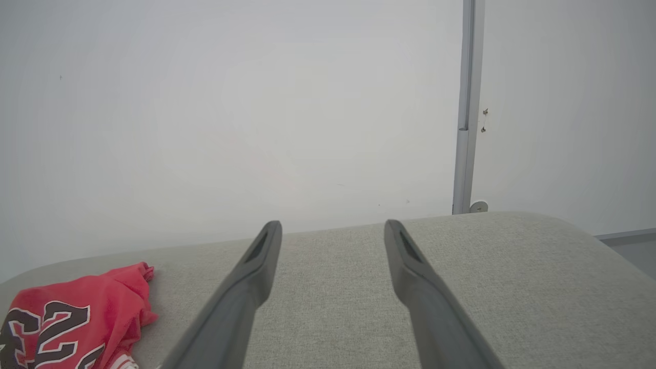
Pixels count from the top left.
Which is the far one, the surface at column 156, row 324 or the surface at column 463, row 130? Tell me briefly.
The surface at column 463, row 130, it's more distant.

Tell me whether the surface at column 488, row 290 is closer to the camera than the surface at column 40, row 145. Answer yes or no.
yes

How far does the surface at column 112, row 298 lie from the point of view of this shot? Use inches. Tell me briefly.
Maybe 10.9 inches.

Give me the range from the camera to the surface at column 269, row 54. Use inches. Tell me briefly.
It's about 18.4 inches away.

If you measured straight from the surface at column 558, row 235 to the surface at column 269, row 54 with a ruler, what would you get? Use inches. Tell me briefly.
Approximately 21.3 inches.

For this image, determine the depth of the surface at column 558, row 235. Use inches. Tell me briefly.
About 13.6 inches.

